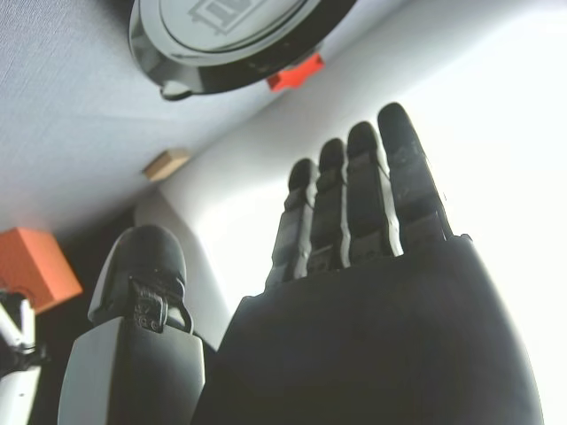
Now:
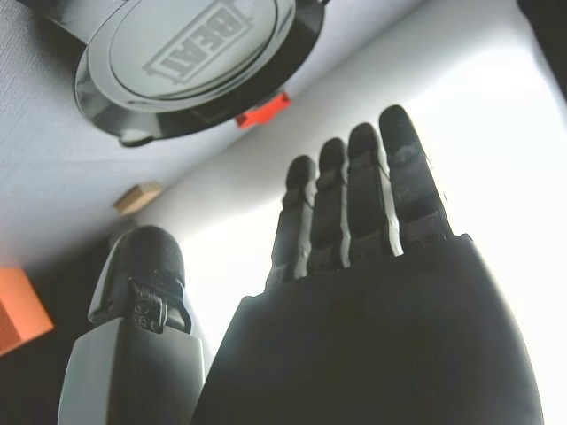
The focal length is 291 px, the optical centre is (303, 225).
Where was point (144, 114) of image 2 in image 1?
[186, 66]
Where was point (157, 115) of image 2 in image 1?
[198, 68]
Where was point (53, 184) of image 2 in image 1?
[90, 141]
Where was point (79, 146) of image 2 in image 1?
[118, 100]
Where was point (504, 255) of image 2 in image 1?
[537, 230]
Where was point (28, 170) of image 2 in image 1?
[69, 123]
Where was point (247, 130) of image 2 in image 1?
[278, 94]
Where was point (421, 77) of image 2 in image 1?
[461, 40]
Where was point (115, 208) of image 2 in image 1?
[144, 174]
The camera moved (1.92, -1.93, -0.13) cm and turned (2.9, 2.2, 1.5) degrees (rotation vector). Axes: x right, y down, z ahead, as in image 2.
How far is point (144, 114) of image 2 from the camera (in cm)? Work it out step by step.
In image 1: (186, 66)
Lens distortion: small
Without the rotation = (186, 66) rotated by (-2.9, -2.2, -1.5) degrees = (172, 85)
Disparity in y = 85 - 114 = -29 px
Pixels from centre = 85 - 225 = -140 px
Depth = (focal length * move down - pixels from centre * move ahead) / disparity = (291 * (-1.93) - (-140) * (-0.13)) / (-29) = (-561.63 - 18.2) / (-29) = -579.83 / (-29) = 20.0 cm
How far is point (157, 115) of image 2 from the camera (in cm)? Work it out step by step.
In image 1: (198, 68)
Lens distortion: small
Without the rotation = (198, 68) rotated by (-2.9, -2.2, -1.5) degrees = (184, 87)
Disparity in y = 87 - 115 = -28 px
Pixels from centre = 87 - 225 = -138 px
Depth = (focal length * move down - pixels from centre * move ahead) / disparity = (291 * (-1.93) - (-138) * (-0.13)) / (-28) = (-561.63 - 17.94) / (-28) = -579.57 / (-28) = 20.7 cm
